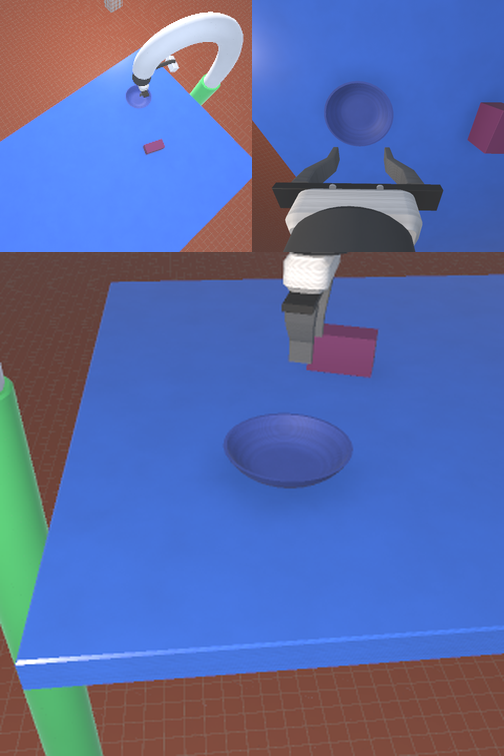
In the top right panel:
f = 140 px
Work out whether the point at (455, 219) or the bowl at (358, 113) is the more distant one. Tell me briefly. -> That's the point at (455, 219).
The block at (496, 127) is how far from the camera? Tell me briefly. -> Estimated at 0.228 m.
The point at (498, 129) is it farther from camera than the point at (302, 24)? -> yes
